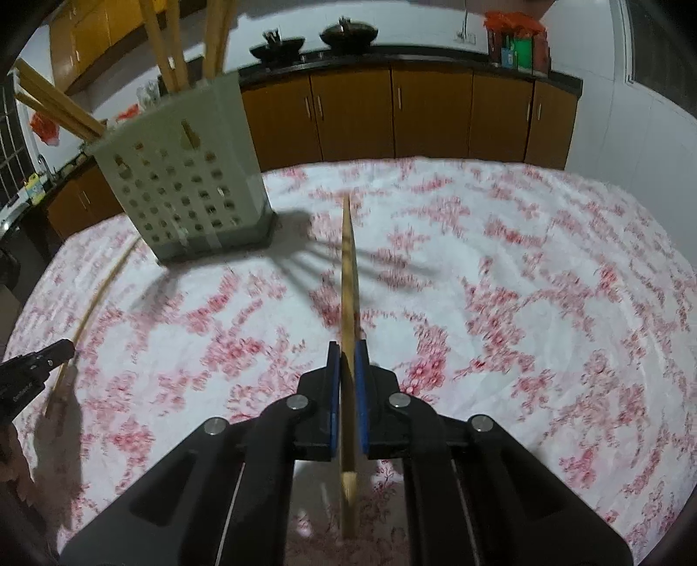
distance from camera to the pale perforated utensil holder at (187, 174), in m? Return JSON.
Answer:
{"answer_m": 0.161}
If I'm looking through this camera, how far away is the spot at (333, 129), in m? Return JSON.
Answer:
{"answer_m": 1.176}
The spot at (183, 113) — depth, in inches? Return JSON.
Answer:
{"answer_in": 4.9}
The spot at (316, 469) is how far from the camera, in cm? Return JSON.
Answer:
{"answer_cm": 10.5}
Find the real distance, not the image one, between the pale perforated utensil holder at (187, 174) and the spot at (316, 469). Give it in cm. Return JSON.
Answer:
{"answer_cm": 20.6}
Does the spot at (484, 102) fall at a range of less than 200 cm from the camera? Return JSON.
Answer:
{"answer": true}
